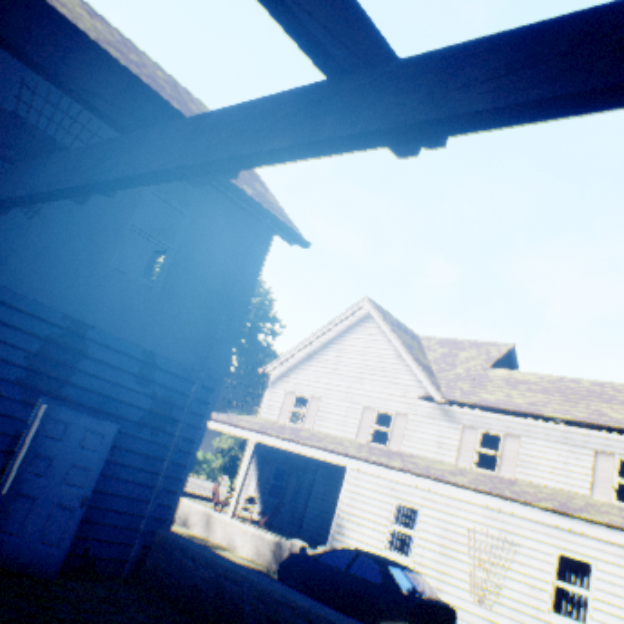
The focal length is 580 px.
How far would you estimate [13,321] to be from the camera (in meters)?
8.51

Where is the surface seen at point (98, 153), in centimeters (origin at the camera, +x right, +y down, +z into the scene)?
(-65, -49, 174)

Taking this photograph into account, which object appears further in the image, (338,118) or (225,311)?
(225,311)

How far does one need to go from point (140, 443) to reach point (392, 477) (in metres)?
11.2

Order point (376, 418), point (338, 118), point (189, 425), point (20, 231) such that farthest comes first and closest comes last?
point (376, 418) > point (189, 425) > point (20, 231) > point (338, 118)

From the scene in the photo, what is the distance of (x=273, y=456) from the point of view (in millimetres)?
29601

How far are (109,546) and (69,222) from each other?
528 cm

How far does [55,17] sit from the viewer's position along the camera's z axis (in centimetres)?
147

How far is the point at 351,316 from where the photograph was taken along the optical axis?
30.0 meters

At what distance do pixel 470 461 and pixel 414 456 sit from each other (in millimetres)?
2227

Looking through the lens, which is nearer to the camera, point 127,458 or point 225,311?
point 127,458

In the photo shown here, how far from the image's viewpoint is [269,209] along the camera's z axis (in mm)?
11888

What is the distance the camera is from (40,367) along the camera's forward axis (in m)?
8.86

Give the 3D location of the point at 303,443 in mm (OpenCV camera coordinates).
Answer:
(-279, 4741, 22136)

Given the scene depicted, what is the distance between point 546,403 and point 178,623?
1791 cm

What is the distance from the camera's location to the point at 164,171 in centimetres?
145

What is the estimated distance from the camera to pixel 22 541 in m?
8.64

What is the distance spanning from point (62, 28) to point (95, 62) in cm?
11

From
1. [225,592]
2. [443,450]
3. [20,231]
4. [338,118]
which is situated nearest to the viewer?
[338,118]

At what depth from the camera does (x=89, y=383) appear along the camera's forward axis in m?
9.46

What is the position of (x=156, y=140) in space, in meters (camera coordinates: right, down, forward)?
(-0.42, -0.47, 1.54)

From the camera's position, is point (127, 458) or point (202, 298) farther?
point (202, 298)

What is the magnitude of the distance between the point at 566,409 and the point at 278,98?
76.6 ft
